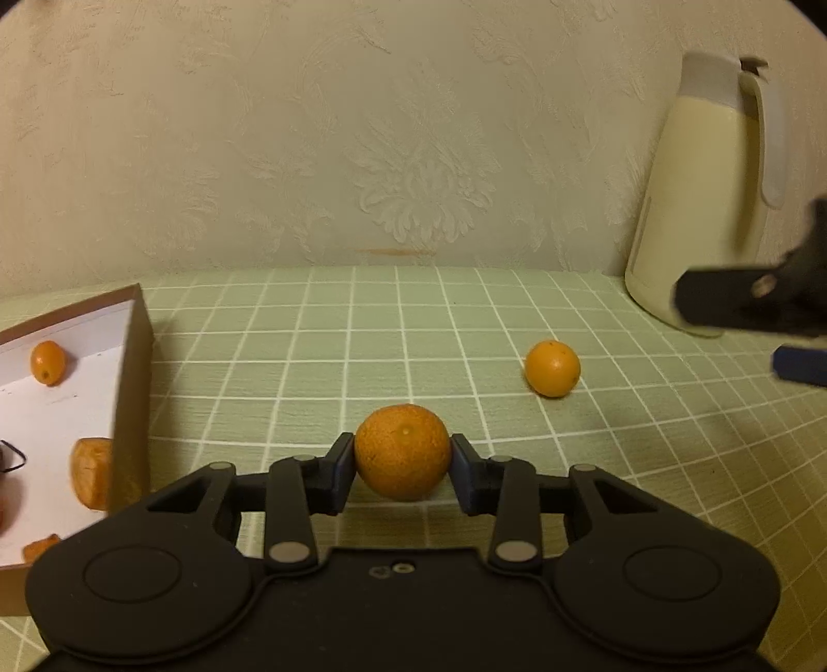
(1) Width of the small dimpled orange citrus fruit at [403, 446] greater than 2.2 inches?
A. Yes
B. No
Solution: B.
